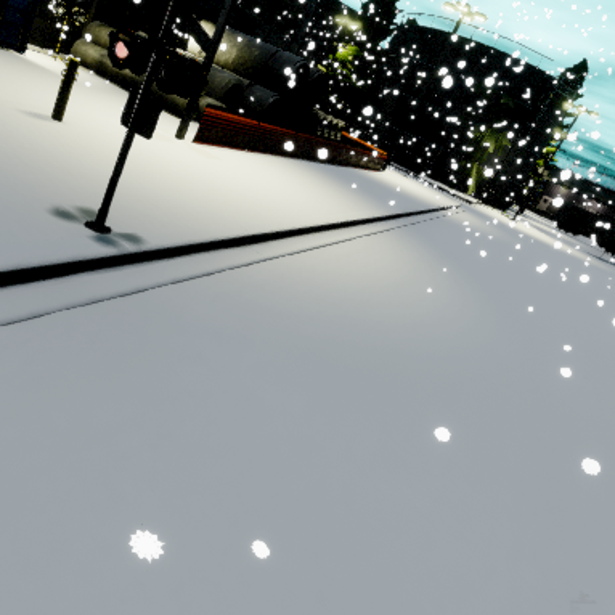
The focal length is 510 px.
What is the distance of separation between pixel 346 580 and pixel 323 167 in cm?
1829

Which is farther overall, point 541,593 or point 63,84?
point 63,84

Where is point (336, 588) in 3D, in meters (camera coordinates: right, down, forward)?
(0.15, 1.67, 3.39)

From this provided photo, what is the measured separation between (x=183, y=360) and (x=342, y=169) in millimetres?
19555

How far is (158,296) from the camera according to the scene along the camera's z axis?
17.9 feet

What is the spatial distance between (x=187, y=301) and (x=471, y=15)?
29.5 m

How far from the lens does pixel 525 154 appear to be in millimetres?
49292

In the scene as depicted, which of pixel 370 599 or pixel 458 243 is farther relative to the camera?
pixel 458 243

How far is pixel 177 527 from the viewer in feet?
10.4

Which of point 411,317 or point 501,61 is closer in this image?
point 411,317

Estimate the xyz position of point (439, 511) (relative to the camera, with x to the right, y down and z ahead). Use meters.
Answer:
(1.03, 1.62, 4.58)

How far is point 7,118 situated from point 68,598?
779 centimetres

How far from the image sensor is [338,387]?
5582mm

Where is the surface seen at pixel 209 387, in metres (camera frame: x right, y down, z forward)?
(-0.87, 0.67, 4.49)

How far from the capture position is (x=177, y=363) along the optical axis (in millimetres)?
4550

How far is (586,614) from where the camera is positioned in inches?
173

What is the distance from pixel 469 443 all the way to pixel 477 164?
46.4 meters

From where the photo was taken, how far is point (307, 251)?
31.6 feet

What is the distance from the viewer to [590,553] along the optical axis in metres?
5.16

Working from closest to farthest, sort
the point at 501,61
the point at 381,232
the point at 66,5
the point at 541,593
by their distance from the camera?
the point at 541,593
the point at 381,232
the point at 66,5
the point at 501,61

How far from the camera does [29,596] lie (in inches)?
95.8

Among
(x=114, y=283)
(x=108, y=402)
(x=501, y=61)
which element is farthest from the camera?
(x=501, y=61)

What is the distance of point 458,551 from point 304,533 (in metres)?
1.34
